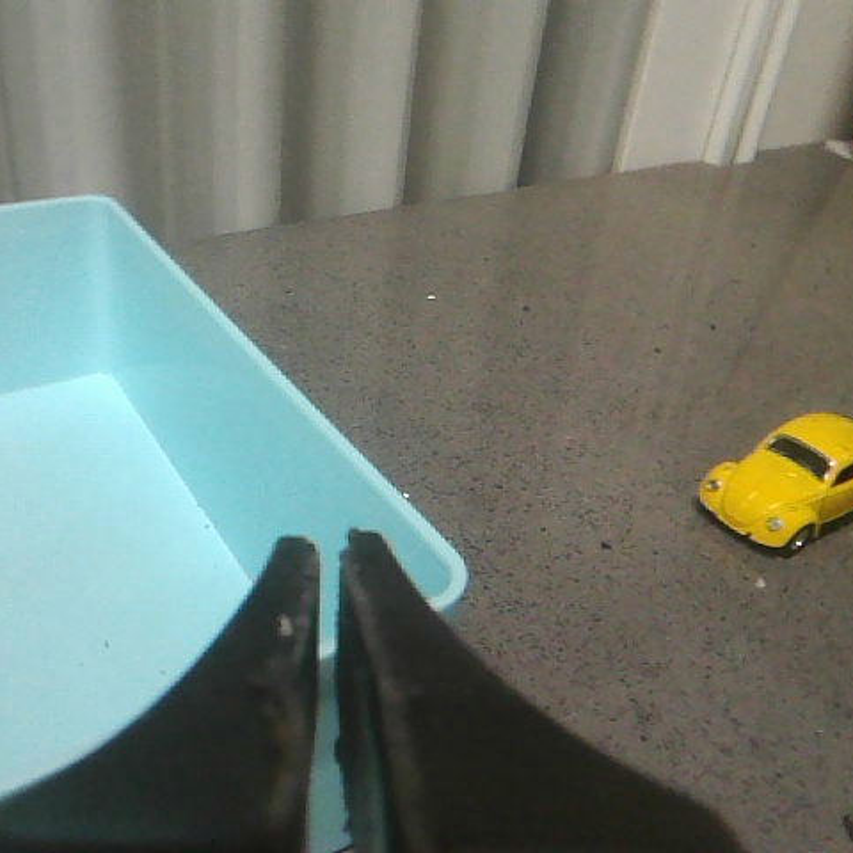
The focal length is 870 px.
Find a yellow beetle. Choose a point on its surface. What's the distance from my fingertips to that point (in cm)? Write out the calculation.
Where the fingertips would meet: at (323, 640), depth ≈ 11.6 cm
Yellow beetle: at (825, 466), depth ≈ 39.5 cm
Ahead = object depth - fingertip depth = 39.5 - 11.6 = 27.9 cm
Right of the fingertips ≈ 22.3 cm
Down from the fingertips ≈ 0.1 cm
Total distance = sqrt(ahead^2 + right^2 + down^2) = sqrt(27.9^2 + 22.3^2 + 0.1^2) = 35.7 cm
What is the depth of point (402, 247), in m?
0.68
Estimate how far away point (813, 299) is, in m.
0.64
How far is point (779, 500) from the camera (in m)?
0.39
